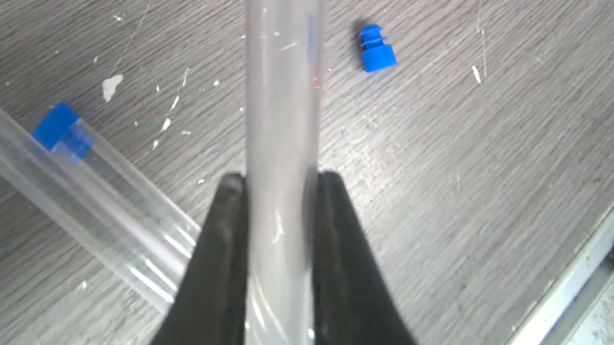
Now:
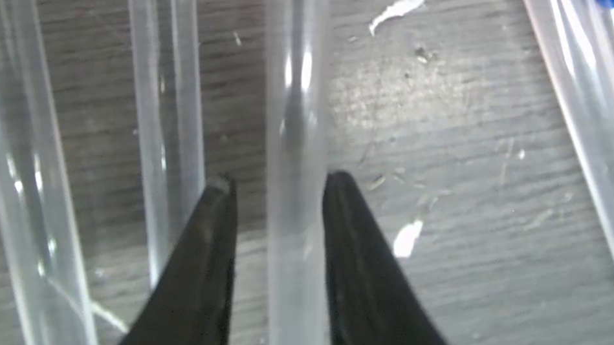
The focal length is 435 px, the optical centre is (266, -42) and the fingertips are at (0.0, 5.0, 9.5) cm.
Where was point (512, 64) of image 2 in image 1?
[45, 229]
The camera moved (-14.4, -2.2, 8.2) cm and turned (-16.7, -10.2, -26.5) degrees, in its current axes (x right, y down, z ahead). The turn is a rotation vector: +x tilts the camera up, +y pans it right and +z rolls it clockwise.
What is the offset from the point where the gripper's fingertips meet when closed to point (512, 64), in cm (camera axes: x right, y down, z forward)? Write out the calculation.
In image 1: (45, 229)
Lens distortion: small
Without the rotation = (45, 229) rotated by (16.7, 10.2, 26.5) degrees = (94, -19)
Parallax in x = 94 - 512 = -418 px
Pixels from centre = 94 - 266 = -172 px
Depth = (focal length · move right - pixels from centre · move ahead) / parallax = (435 · (-14.4) - (-172) · 8.2) / (-418) = (-6264 - (-1410.4)) / (-418) = -4853.6 / (-418) = 11.6 cm
Right of the camera = (x - centre x) · depth / focal length = (512 - 266) · 11.6 / 435 = 6.6 cm
Down from the camera = (y - centre y) · depth / focal length = (64 - (-42)) · 11.6 / 435 = 2.8 cm
From the fingertips = (right, down, depth) - fingertips = (6.6, 2.8, 11.6) - (0.0, 5.0, 9.5) = (6.6, -2.2, 2.1) cm
Between the fingers? no
